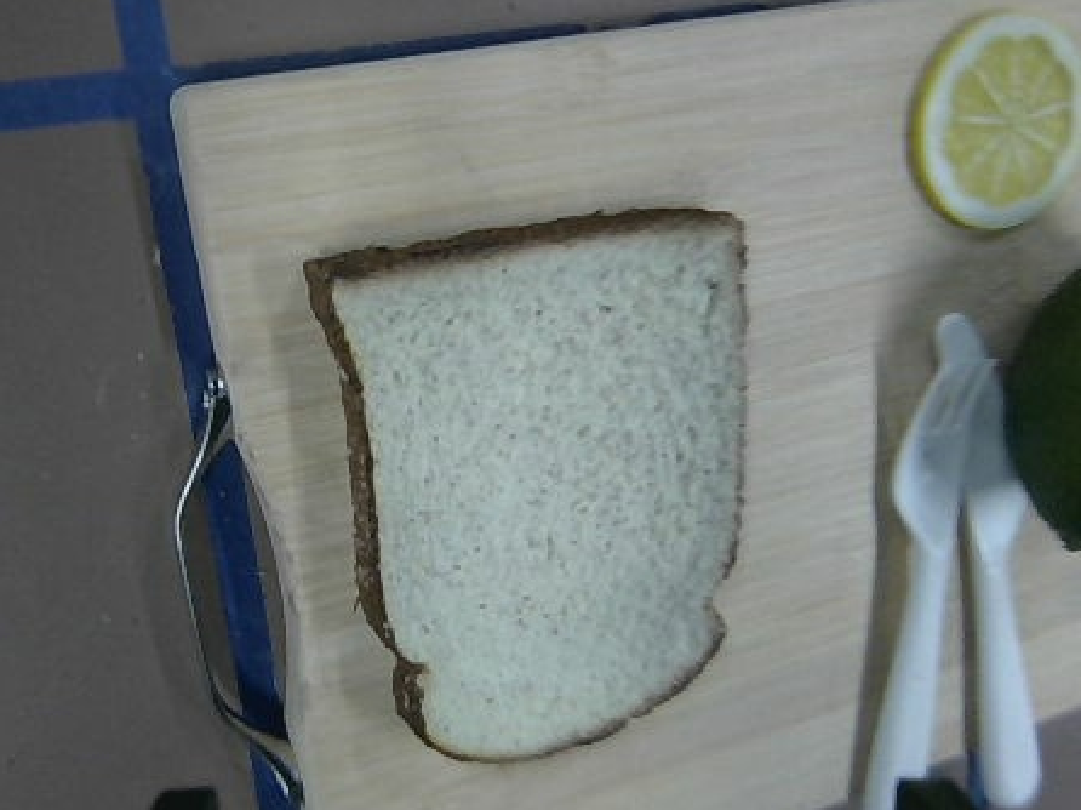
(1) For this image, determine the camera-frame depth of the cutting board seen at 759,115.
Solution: 11.2 inches
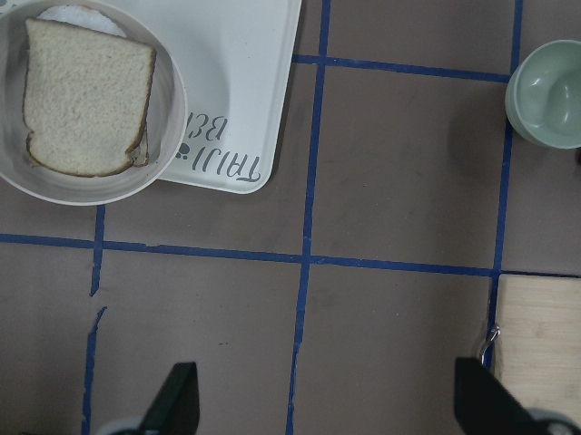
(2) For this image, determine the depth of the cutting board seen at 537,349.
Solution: 19.9 inches
